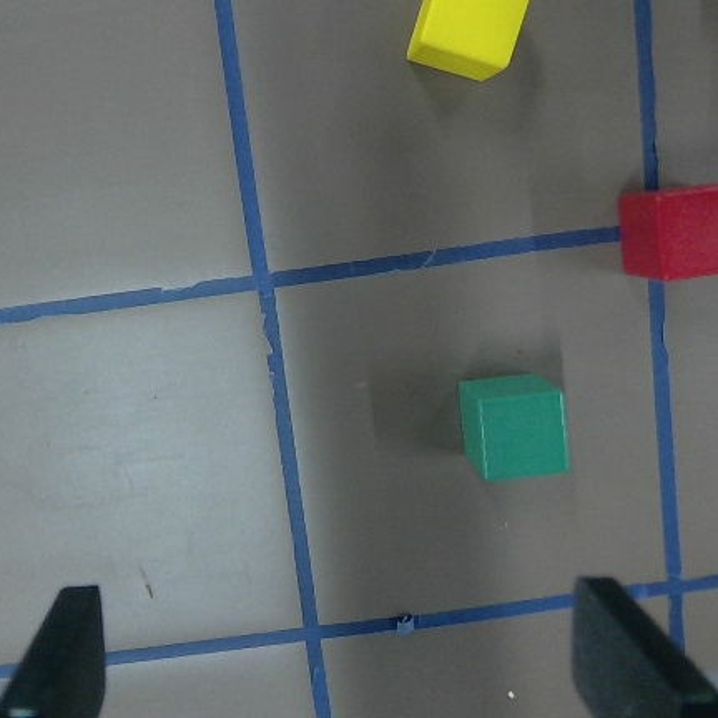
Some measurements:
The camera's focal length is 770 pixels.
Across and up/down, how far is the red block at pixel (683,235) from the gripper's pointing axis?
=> 21.4 cm to the right, then 7.7 cm up
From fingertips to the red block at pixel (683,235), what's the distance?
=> 35.3 cm
